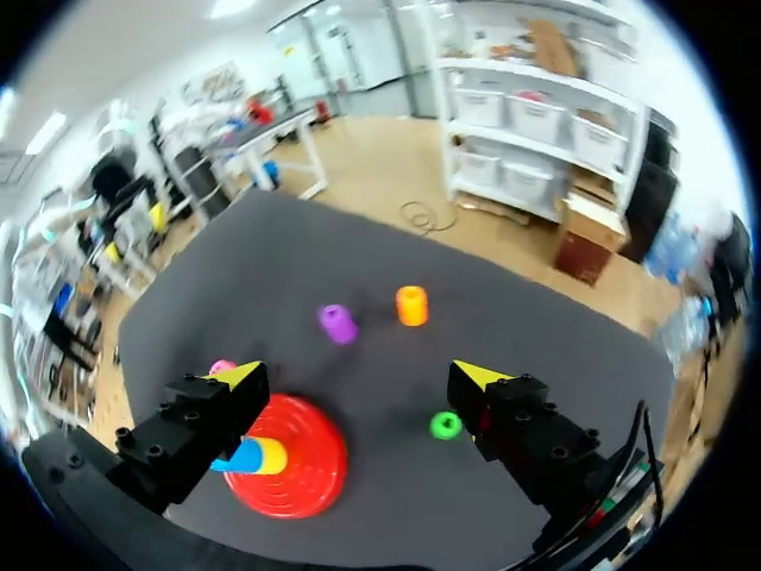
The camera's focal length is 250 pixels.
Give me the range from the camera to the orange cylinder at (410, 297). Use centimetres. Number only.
31.9
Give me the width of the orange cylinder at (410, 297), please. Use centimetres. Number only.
3.9
